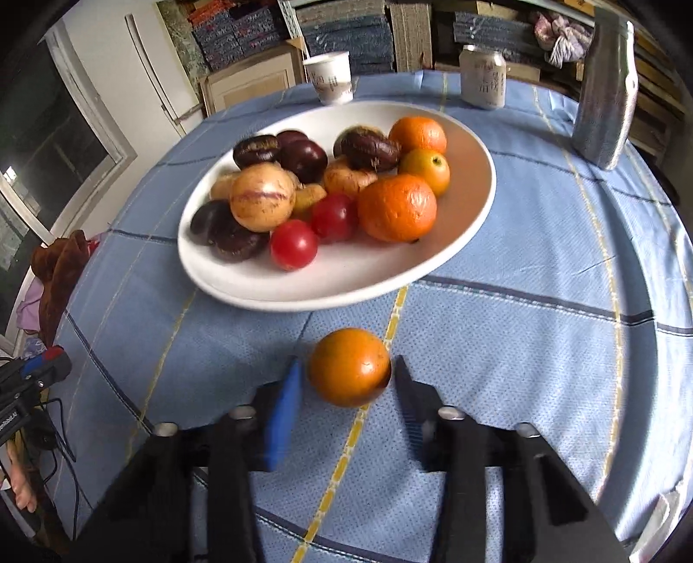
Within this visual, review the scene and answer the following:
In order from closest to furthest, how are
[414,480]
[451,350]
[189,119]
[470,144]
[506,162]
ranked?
[414,480] < [451,350] < [470,144] < [506,162] < [189,119]

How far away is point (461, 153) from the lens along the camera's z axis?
177mm

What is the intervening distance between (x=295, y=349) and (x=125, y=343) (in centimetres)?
19.1

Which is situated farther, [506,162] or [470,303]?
[506,162]

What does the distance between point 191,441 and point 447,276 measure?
6.10 inches

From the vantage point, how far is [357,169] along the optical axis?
0.168 m

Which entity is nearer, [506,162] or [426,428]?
[426,428]

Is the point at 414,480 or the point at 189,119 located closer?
the point at 414,480

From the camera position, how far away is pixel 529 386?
11.3cm

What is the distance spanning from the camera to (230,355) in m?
0.159

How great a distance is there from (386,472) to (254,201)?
161mm

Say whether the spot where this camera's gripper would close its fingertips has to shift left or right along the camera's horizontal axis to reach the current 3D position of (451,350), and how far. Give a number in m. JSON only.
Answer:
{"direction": "right", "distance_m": 0.054}

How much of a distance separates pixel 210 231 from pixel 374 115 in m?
0.204

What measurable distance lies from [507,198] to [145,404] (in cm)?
33.4

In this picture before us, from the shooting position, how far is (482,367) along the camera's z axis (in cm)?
12.5

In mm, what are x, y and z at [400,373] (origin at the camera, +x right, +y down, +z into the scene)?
(21, 32, 104)

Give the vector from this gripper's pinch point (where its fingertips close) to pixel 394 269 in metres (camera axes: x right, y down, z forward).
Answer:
(0.024, -0.051, 0.015)

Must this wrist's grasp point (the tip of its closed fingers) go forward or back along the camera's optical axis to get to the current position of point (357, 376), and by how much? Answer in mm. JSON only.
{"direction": "back", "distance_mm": 22}

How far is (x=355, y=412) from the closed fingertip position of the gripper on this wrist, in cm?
2.4

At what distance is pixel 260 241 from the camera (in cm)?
17.3

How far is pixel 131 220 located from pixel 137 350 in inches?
10.31

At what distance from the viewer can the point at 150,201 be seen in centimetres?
31.8

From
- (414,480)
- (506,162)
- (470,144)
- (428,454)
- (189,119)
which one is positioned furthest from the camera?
(189,119)

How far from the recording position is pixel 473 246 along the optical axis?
6.41 inches

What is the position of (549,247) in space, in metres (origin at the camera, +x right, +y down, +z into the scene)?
(0.143, -0.034, 0.149)

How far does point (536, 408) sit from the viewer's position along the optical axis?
10.6cm

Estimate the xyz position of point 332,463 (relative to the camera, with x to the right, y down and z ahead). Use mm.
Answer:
(-8, 86, 117)
